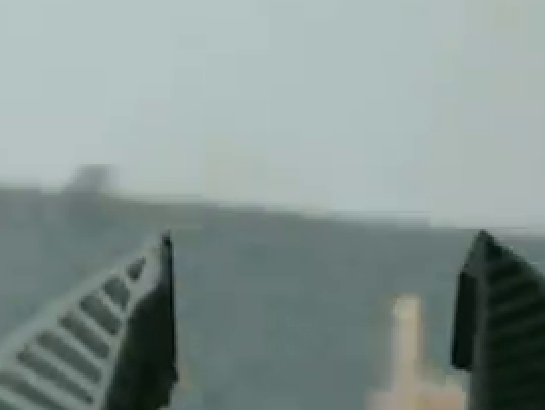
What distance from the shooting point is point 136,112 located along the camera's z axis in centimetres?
50.7

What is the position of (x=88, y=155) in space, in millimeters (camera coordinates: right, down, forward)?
(-105, -28, 520)

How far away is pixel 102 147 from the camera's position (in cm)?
51.7

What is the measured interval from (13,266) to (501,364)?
323mm

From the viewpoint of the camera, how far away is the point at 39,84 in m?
0.488

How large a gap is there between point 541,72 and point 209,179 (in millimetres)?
200

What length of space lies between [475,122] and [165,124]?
18.0cm

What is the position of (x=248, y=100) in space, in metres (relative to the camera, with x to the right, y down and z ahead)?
(-0.014, -0.058, 0.512)

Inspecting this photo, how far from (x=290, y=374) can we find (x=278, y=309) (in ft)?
0.108

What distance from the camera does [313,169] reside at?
0.545 metres

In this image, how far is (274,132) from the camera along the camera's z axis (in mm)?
526

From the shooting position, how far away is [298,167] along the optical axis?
0.543m

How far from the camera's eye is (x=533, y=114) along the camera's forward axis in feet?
1.768

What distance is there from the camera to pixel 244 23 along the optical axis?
481 mm

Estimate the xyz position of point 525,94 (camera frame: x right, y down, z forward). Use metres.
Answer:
(0.145, -0.063, 0.529)

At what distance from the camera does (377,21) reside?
0.489m

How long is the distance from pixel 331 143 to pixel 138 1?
0.469 feet
